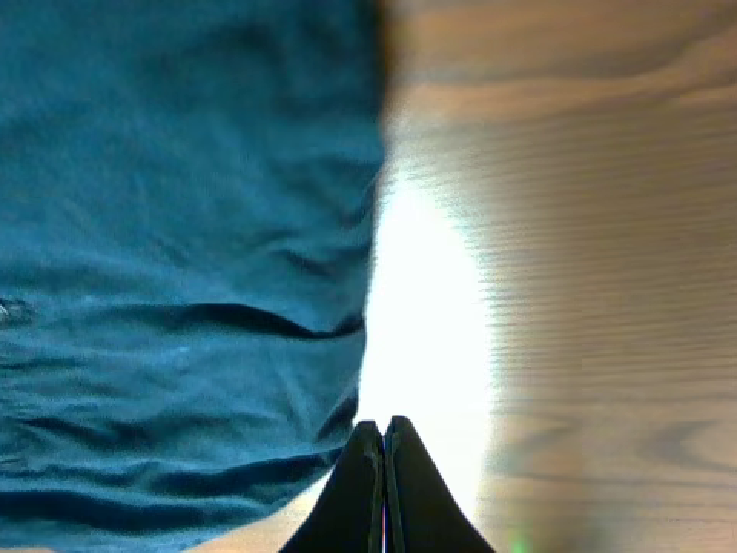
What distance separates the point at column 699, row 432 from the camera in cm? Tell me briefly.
It's about 28.2 cm away.
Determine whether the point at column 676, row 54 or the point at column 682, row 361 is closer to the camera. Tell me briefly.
Going with the point at column 676, row 54.
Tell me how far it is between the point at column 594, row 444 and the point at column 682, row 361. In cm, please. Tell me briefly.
I'd say 7.3 cm.
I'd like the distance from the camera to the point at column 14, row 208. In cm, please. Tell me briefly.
It's roughly 22.7 cm from the lens.
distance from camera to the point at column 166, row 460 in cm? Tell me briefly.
It's about 30.5 cm away.
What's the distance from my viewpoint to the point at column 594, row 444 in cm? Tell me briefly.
Somewhere near 29.5 cm.
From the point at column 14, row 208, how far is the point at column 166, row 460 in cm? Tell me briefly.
Roughly 16.7 cm in a straight line.
